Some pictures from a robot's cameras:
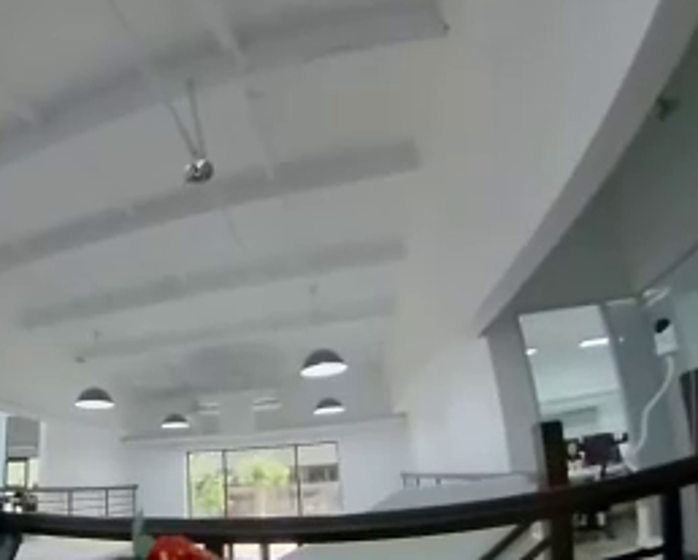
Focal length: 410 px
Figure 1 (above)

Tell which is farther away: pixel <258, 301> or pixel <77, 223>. pixel <258, 301>
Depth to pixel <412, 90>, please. 10.7 feet
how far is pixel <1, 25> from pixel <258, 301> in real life 14.2 feet
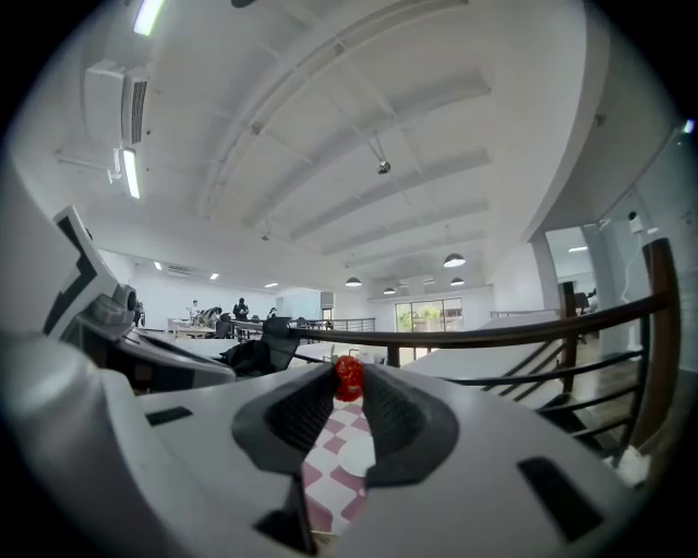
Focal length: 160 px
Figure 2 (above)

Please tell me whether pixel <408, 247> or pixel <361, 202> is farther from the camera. pixel <408, 247>
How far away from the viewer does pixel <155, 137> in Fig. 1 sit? 9.8 feet
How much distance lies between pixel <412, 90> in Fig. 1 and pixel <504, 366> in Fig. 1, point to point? 7.8 feet
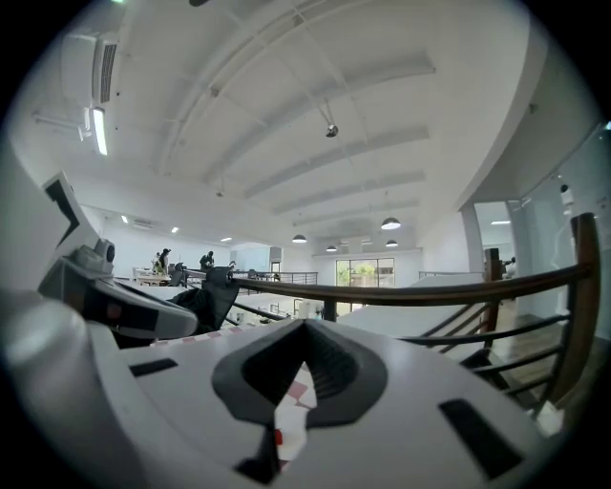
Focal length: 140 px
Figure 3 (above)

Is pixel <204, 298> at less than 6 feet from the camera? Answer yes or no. yes
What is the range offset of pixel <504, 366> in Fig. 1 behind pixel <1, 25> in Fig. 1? 6.9 feet
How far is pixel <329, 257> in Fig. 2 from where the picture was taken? 18.7 feet
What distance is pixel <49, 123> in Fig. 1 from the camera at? 7.8 feet
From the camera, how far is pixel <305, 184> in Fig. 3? 13.7 feet
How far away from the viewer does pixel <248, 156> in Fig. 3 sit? 9.7 feet
